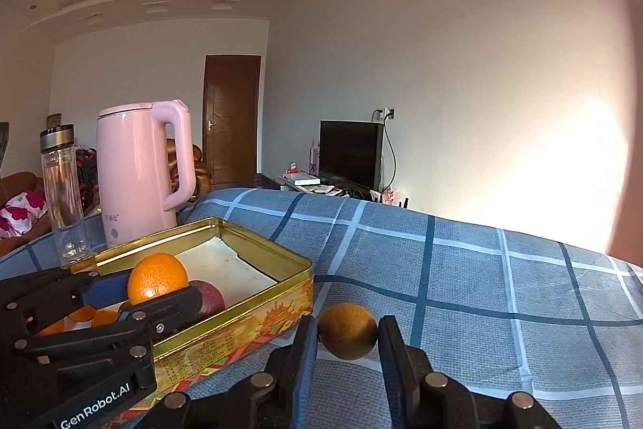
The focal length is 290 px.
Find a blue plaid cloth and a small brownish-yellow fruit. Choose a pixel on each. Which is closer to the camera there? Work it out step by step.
Blue plaid cloth: pixel (505, 313), depth ≈ 27.9 cm
Small brownish-yellow fruit: pixel (348, 330), depth ≈ 11.7 cm
Depths: 11.7 < 27.9
Closer: small brownish-yellow fruit
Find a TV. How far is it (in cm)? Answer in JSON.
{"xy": [351, 146], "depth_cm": 193.6}
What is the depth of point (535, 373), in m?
0.20
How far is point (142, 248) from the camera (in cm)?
29.2
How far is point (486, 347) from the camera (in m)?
0.24
